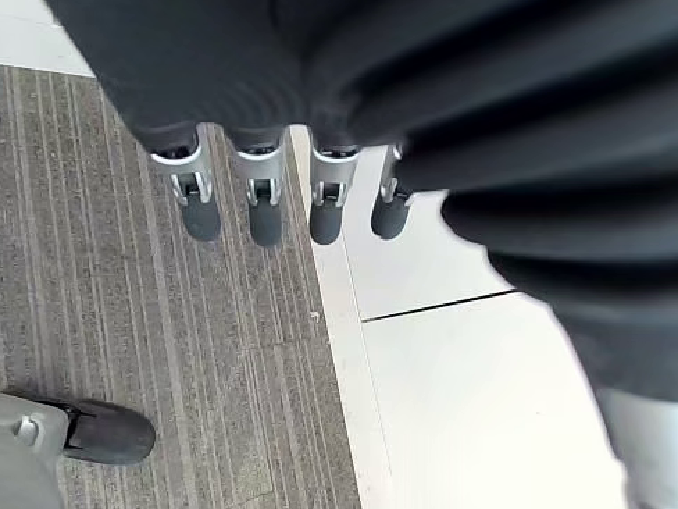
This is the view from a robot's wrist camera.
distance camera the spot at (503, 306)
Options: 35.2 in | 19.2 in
19.2 in
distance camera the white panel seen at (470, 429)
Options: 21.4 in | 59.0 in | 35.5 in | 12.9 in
21.4 in
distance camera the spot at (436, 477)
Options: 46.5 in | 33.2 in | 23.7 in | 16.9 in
23.7 in
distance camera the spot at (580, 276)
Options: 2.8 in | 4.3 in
2.8 in
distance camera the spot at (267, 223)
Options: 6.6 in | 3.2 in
6.6 in
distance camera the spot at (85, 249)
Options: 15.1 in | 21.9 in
21.9 in
